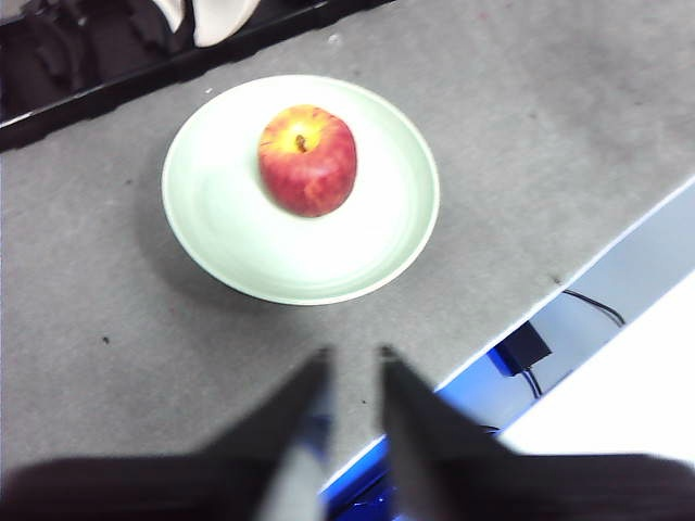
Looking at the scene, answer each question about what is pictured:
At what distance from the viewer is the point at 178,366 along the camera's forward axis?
318 millimetres

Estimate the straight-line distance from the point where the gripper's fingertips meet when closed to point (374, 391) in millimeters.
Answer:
199

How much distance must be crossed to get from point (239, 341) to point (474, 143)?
9.95 inches

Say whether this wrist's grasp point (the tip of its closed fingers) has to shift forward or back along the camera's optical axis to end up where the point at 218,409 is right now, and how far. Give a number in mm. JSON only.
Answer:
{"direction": "forward", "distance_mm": 176}

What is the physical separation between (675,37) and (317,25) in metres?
0.366

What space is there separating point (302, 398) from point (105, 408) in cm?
25.7

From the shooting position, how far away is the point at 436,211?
35.7cm

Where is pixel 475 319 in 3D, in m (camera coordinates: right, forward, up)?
(0.085, 0.352, -0.042)

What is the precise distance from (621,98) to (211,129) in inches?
14.57

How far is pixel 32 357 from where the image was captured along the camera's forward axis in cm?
31.0

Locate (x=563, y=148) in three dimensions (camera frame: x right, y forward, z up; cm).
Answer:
(17.9, 42.8, 9.8)

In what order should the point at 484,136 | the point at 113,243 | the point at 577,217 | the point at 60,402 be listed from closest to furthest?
the point at 60,402
the point at 113,243
the point at 577,217
the point at 484,136

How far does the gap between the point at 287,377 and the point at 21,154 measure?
0.266 meters

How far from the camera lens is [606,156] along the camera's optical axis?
1.407 feet

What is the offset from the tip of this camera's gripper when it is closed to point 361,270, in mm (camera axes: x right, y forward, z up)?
(4, 217, 20)

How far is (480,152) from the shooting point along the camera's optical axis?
16.47 inches

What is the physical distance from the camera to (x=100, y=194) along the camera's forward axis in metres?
0.366

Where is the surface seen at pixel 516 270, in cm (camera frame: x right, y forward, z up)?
(12.1, 37.2, -0.7)

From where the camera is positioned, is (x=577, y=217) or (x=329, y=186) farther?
(x=577, y=217)

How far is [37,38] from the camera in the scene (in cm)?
39.8

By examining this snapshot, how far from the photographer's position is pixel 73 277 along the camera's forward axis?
33.6 centimetres

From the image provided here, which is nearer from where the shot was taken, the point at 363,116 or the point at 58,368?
the point at 58,368

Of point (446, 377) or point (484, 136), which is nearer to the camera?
point (446, 377)

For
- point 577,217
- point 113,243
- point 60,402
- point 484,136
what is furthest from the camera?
point 484,136

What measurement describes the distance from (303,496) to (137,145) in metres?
0.364

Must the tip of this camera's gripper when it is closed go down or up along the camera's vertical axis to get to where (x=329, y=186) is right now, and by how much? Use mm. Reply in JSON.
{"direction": "up", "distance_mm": 79}

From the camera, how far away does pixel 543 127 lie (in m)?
0.436
